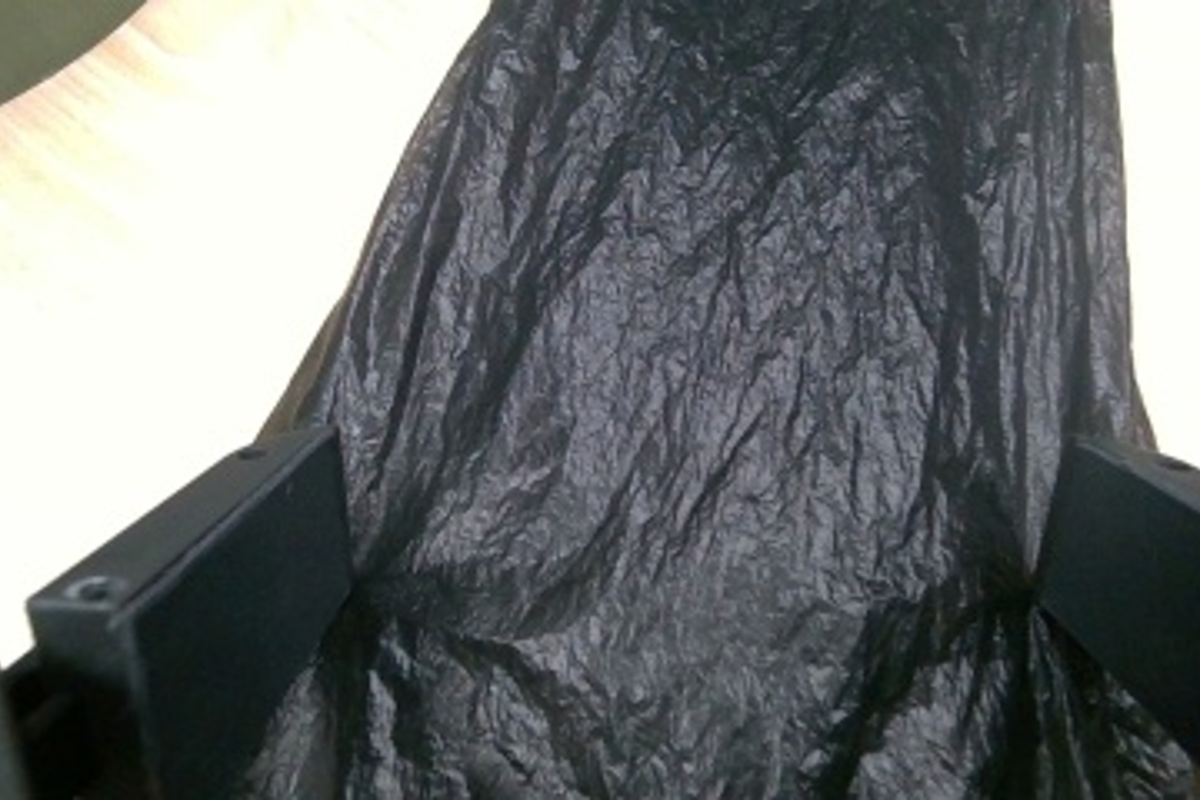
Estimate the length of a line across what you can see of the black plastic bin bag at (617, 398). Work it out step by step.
Real span ≈ 12.2 cm
Opposite edges: (285, 398), (1138, 398)
Span in the image = 1138 - 285 = 853 px
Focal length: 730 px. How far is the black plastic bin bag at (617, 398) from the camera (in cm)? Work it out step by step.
Depth = focal length · real span / span in the image = 730 · 12.2 / 853 = 10.4 cm
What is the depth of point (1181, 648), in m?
0.066
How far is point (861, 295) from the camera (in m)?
0.101
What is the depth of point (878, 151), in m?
0.114
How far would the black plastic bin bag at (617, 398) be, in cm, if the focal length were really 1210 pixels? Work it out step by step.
Depth = focal length · real span / span in the image = 1210 · 12.2 / 853 = 17.3 cm
